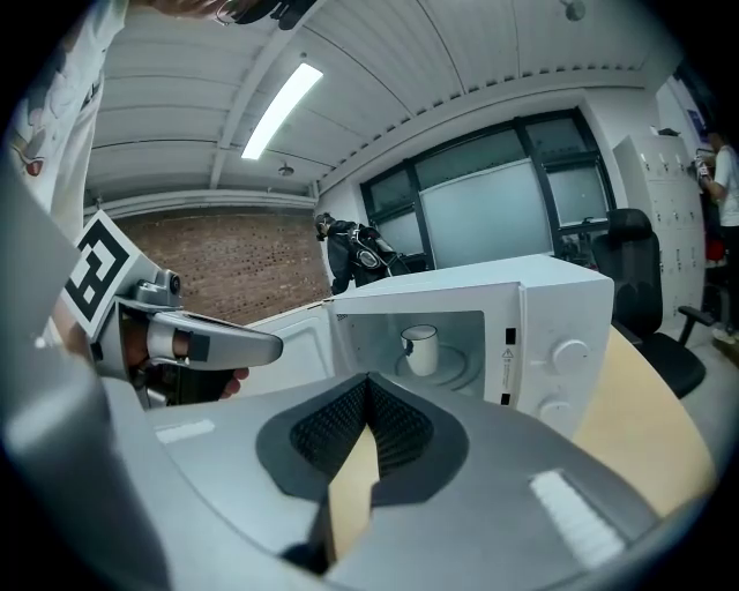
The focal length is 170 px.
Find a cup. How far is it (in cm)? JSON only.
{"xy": [418, 349], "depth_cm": 32.7}
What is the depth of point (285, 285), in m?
2.86
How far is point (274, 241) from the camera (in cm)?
271.6
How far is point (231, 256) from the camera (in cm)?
217.7
